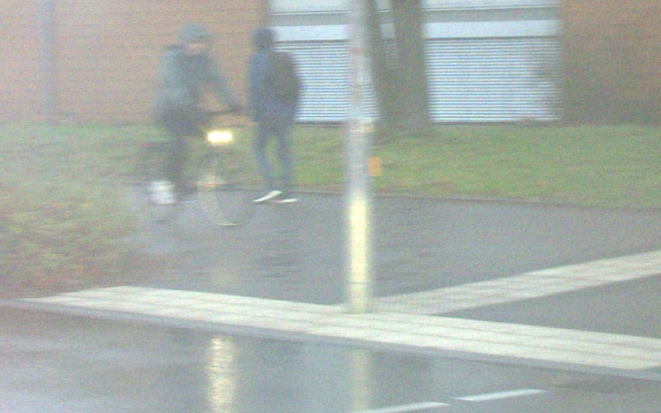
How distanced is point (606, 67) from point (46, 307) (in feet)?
73.5

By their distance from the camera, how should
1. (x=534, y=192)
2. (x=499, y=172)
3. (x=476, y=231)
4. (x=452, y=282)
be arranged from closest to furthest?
1. (x=452, y=282)
2. (x=476, y=231)
3. (x=534, y=192)
4. (x=499, y=172)

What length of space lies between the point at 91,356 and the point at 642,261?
13.5ft

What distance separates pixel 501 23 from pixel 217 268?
71.3 feet

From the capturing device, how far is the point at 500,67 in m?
39.3

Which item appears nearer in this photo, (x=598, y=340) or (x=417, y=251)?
(x=598, y=340)

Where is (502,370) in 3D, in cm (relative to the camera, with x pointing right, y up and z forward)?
(91, -86, 1274)

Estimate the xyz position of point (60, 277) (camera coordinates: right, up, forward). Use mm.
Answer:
(-1960, -515, 17240)

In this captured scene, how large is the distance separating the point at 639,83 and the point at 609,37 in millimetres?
920

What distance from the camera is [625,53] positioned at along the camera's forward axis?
124 feet

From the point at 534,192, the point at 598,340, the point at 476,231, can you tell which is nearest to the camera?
the point at 598,340

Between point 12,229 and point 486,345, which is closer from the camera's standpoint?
point 486,345

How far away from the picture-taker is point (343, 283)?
16779 mm

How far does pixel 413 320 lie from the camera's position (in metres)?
15.0

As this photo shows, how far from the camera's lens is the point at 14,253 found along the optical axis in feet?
56.7

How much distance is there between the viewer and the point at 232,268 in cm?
1810

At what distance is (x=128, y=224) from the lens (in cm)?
1825

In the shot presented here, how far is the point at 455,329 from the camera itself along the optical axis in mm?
14355

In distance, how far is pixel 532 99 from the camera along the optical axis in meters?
39.0

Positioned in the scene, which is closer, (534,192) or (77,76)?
(534,192)

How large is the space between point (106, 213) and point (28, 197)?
2.91ft

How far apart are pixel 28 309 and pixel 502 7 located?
75.8ft

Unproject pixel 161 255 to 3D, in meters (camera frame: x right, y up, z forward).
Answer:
(-1.32, -0.38, 18.56)
